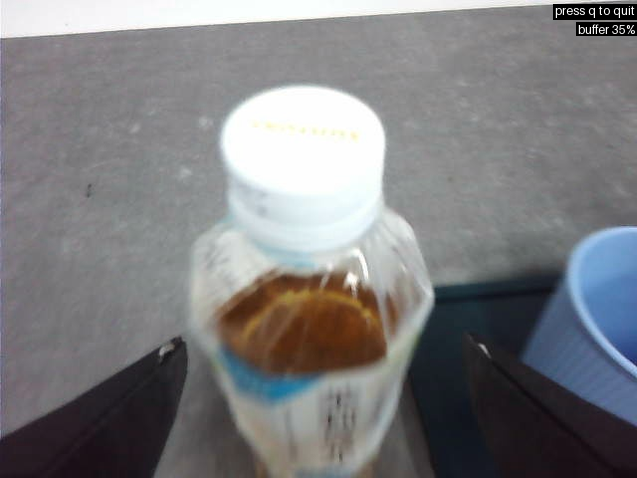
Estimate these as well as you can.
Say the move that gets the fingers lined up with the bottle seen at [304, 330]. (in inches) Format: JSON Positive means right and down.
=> {"right_in": -0.2, "down_in": -0.5}
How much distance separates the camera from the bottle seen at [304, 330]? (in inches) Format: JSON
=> {"value_in": 4.2}
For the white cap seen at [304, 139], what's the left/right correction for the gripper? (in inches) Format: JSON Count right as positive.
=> {"right_in": -0.2}
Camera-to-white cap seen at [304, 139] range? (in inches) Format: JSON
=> {"value_in": 3.7}
